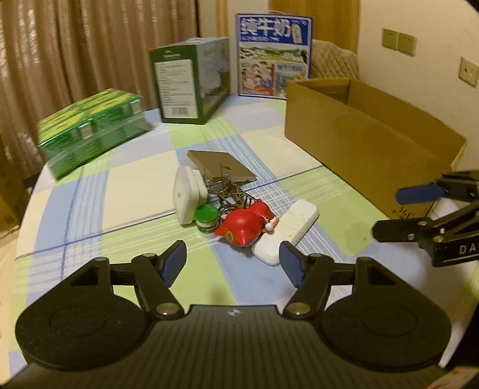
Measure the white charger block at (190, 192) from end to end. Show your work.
Physical span ≈ 7.4 cm
Endpoints: (190, 167), (190, 223)
Span in the image = 223 − 167 = 56 px
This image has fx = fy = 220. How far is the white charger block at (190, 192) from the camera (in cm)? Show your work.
Depth = focal length × physical span / span in the image = 220 × 7.4 / 56 = 29.1 cm
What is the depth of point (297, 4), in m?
0.566
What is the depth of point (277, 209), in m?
0.318
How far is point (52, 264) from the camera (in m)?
0.237
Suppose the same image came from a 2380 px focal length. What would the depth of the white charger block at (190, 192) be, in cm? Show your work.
Depth = focal length × physical span / span in the image = 2380 × 7.4 / 56 = 314.5 cm
